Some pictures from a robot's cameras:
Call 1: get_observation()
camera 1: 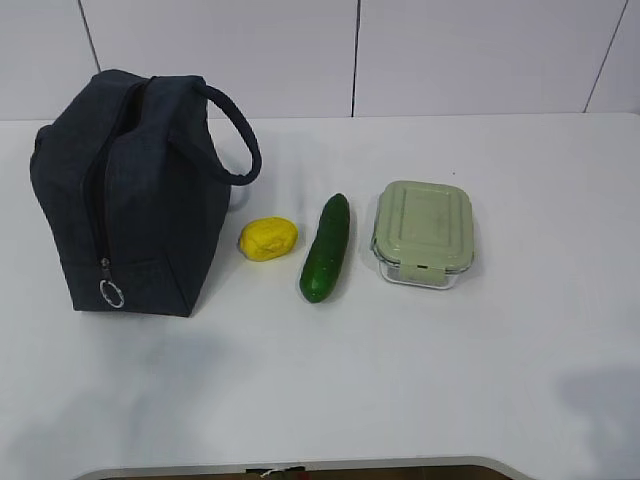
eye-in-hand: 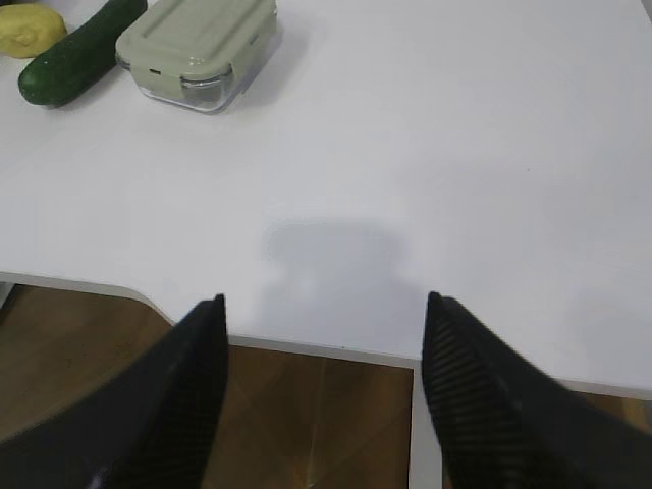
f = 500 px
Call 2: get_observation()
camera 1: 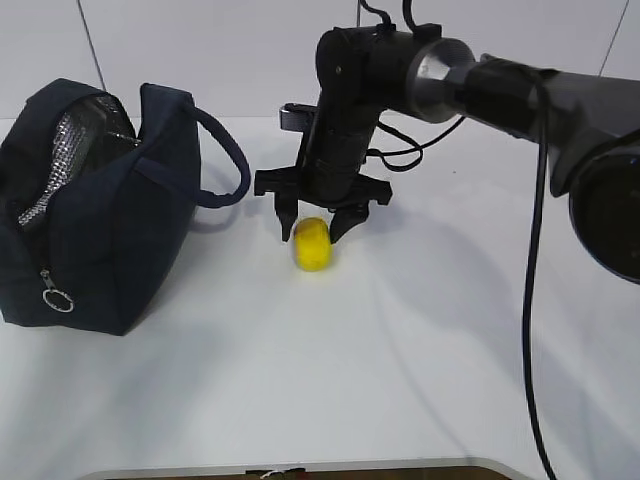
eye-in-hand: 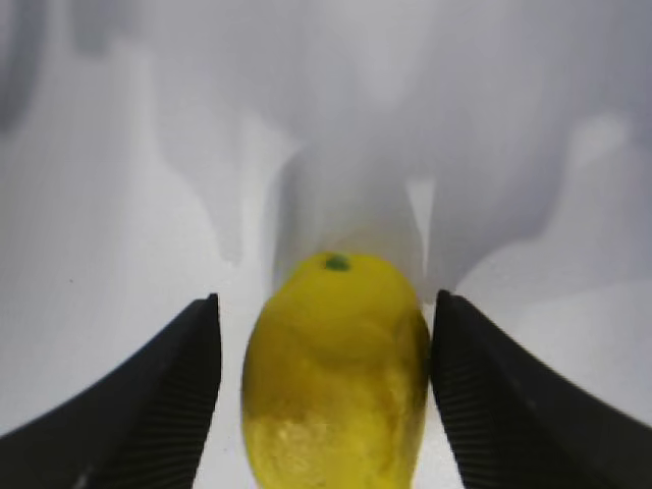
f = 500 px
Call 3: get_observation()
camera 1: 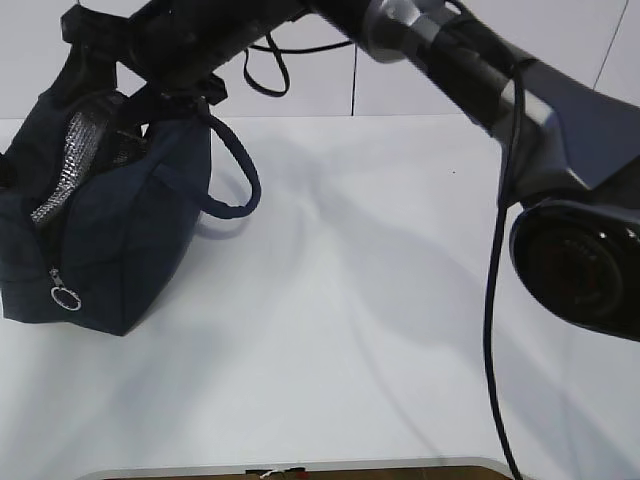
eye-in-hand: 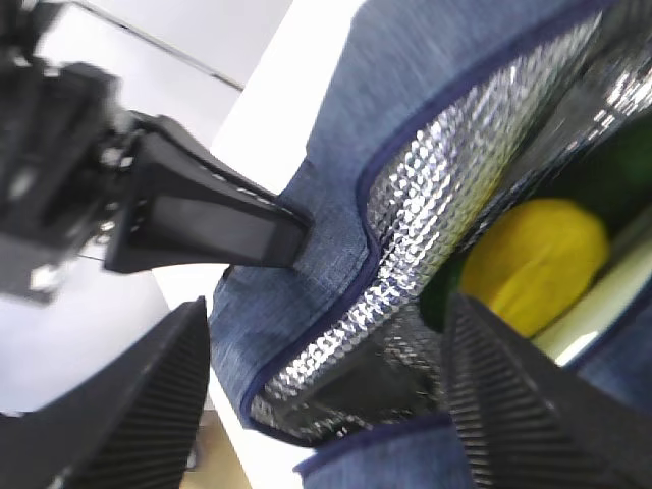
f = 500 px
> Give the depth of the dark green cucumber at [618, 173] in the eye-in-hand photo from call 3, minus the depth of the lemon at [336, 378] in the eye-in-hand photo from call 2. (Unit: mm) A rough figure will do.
114 mm
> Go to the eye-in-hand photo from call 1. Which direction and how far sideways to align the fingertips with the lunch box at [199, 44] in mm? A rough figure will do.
93 mm left
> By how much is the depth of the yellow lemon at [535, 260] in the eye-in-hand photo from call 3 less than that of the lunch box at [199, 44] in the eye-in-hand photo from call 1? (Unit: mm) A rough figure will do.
221 mm
